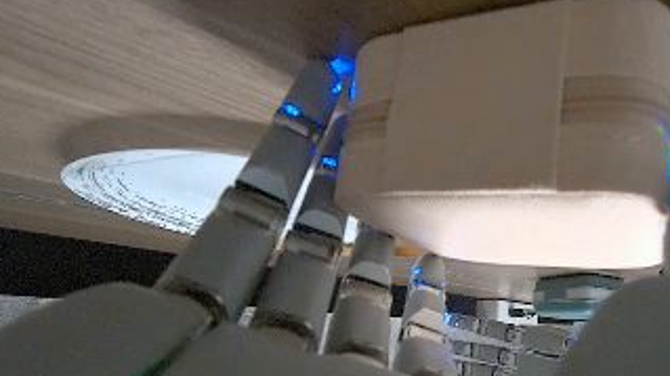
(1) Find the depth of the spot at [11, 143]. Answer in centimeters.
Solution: around 31.5 centimeters
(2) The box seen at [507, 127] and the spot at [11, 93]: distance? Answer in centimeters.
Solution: around 22.3 centimeters
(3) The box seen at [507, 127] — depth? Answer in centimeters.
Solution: around 10.3 centimeters
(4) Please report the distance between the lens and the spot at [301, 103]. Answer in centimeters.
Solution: around 13.6 centimeters
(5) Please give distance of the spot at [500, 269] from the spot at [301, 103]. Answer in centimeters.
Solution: around 48.6 centimeters
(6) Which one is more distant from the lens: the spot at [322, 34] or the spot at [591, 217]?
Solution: the spot at [322, 34]
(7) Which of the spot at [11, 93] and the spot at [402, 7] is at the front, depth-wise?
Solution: the spot at [402, 7]
